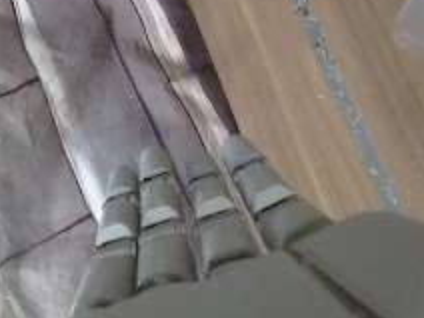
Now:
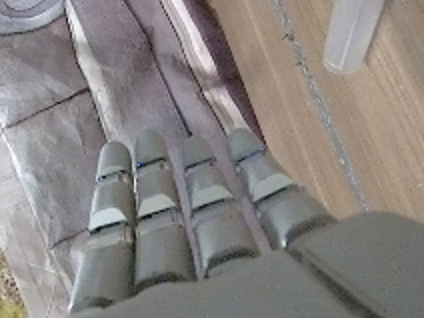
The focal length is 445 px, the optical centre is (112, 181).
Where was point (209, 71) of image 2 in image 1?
[176, 59]
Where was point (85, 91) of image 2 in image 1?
[33, 81]
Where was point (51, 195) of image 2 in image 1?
out of view
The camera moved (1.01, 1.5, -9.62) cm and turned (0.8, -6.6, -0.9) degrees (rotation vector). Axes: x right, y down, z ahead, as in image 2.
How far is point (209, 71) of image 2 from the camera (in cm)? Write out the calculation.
Same point in image 1: (176, 59)
Lens distortion: small, but non-square pixels can throw off triangulation
Depth ≈ 67.2 cm
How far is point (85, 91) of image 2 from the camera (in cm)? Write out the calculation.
Same point in image 1: (33, 81)
Lens distortion: small, but non-square pixels can throw off triangulation
Depth ≈ 69.5 cm
